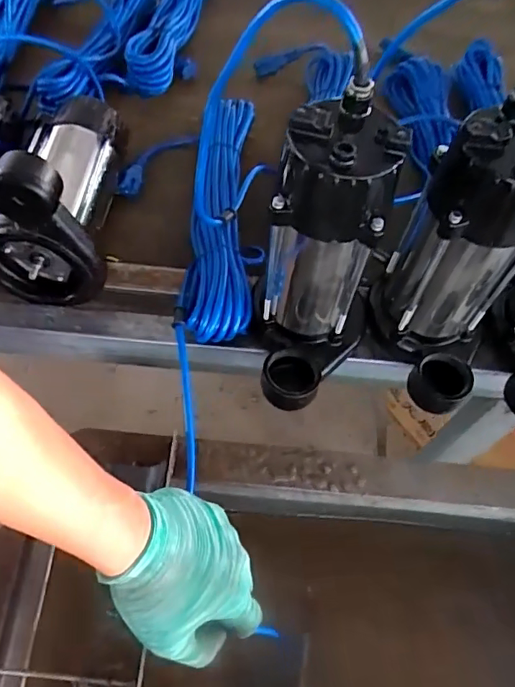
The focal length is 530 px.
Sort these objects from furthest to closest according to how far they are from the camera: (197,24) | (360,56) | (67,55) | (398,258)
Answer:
(197,24)
(67,55)
(398,258)
(360,56)

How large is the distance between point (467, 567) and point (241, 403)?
829mm

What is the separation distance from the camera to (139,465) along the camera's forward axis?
1.571 ft

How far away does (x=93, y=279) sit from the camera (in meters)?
0.559

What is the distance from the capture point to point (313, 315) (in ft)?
1.758

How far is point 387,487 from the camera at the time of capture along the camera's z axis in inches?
19.67

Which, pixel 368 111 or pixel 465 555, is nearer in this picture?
pixel 368 111

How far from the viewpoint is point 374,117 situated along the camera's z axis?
0.410 m

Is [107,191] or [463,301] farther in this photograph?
[107,191]

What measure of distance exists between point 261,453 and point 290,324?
0.134 m

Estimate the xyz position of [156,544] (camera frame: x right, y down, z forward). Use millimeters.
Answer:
(-71, 141, 364)

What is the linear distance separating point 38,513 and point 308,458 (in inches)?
10.66

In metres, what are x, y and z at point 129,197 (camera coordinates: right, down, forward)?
(-0.161, -0.182, 0.677)

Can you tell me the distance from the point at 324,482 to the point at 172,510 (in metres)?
0.160

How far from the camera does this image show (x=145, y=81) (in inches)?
29.77

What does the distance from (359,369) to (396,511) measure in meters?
0.152

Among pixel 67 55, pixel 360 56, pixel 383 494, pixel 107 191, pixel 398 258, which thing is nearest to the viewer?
pixel 360 56

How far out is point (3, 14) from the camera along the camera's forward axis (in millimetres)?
827

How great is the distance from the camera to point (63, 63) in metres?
0.708

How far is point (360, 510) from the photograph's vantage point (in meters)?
0.535

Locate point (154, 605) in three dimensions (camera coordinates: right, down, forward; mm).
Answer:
(-72, 183, 360)

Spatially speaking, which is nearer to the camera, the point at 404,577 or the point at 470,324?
the point at 470,324

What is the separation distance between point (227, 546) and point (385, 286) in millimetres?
323
